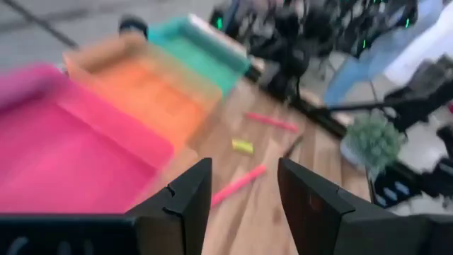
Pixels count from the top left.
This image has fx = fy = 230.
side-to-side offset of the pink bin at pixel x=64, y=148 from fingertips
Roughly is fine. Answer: 26cm left
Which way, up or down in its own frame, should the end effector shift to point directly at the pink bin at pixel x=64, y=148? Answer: down
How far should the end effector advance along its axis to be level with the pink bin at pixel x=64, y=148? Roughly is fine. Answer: 22cm
